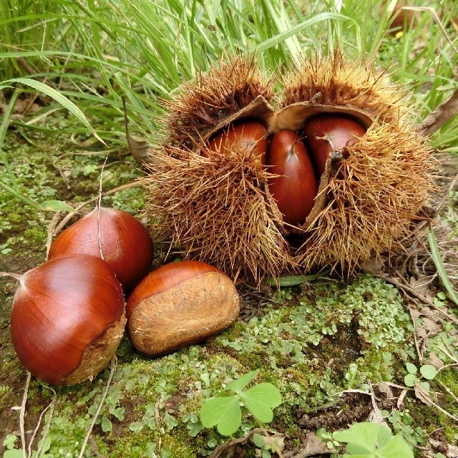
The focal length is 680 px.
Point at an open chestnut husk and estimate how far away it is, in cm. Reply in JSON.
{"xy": [240, 181], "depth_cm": 19.1}
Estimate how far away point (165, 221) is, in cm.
20.7
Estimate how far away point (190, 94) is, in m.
0.201
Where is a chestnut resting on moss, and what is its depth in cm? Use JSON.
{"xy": [180, 306], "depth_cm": 18.9}
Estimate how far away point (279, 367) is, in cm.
19.0
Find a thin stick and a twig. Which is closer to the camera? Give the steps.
Thin stick: pixel (99, 207), depth ≈ 20.2 cm
Twig: pixel (70, 215), depth ≈ 22.9 cm
Depths: 20.2 < 22.9
Answer: thin stick
